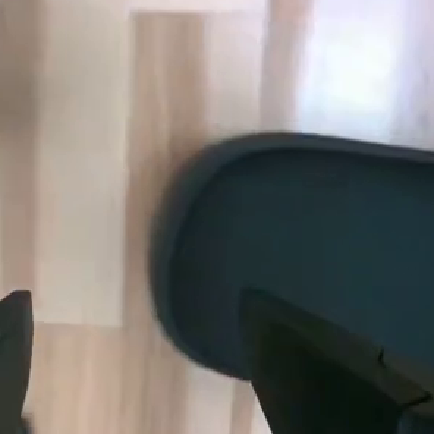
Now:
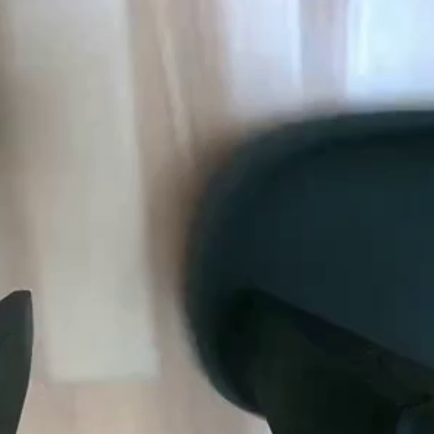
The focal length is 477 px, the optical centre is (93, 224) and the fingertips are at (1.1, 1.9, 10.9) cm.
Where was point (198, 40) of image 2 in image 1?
[184, 66]
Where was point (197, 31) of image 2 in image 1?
[184, 59]
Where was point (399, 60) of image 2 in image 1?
[335, 100]
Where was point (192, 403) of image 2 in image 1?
[148, 354]
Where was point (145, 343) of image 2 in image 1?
[116, 301]
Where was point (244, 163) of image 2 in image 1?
[209, 161]
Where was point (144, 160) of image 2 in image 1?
[131, 151]
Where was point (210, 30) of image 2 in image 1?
[194, 59]
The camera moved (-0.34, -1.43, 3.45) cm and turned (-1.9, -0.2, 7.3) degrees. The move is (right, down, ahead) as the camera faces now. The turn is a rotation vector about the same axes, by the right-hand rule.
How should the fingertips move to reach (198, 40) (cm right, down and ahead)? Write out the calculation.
In image 1: (184, 66)
Lens distortion: small
Corrected for the turn = (184, 66) rotated by (1.9, 0.2, -7.3) degrees = (165, 38)
Parallax in x = 165 - 198 = -33 px
Pixels from centre = 165 - 93 = 72 px
Depth = (focal length * move right - pixels from centre * move ahead) / parallax = (477 * (-0.34) - 72 * 3.45) / (-33) = (-162.18 - 248.4) / (-33) = -410.58 / (-33) = 12.4 cm
Right of the camera = (x - centre x) * depth / focal length = (198 - 93) * 12.4 / 477 = 2.7 cm
Down from the camera = (y - centre y) * depth / focal length = (40 - 224) * 12.4 / 477 = -4.8 cm
Offset = (right, down, depth) - fingertips = (2.7, -4.8, 12.4) - (1.1, 1.9, 10.9) = (1.6, -6.7, 1.5) cm
Is that point where the fingertips would close? no
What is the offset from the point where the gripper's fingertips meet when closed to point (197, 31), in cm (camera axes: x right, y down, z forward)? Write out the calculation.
In image 1: (184, 59)
Lens distortion: small
Corrected for the turn = (184, 59) rotated by (1.9, 0.2, -7.3) degrees = (164, 30)
Parallax in x = 164 - 197 = -33 px
Pixels from centre = 164 - 93 = 71 px
Depth = (focal length * move right - pixels from centre * move ahead) / parallax = (477 * (-0.34) - 71 * 3.45) / (-33) = (-162.18 - 244.95) / (-33) = -407.13 / (-33) = 12.3 cm
Right of the camera = (x - centre x) * depth / focal length = (197 - 93) * 12.3 / 477 = 2.7 cm
Down from the camera = (y - centre y) * depth / focal length = (31 - 224) * 12.3 / 477 = -5.0 cm
Offset = (right, down, depth) - fingertips = (2.7, -5.0, 12.3) - (1.1, 1.9, 10.9) = (1.6, -6.9, 1.4) cm
Is that point where the fingertips would close? no
